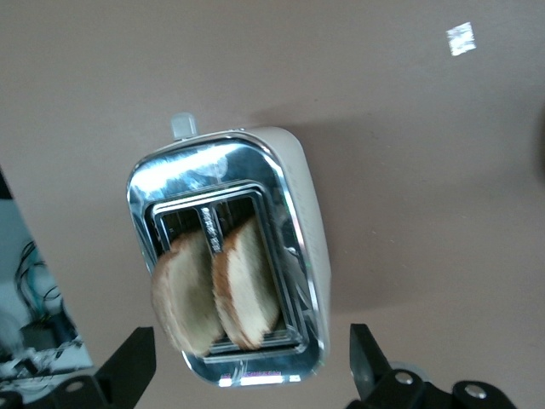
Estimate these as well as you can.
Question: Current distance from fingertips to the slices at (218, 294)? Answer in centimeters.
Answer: 10 centimeters

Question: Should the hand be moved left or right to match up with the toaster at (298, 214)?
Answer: Right

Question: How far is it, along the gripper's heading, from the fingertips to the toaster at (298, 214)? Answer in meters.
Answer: 0.12 meters

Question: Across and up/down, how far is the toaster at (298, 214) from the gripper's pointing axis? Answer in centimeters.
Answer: Right: 3 centimeters / up: 5 centimeters

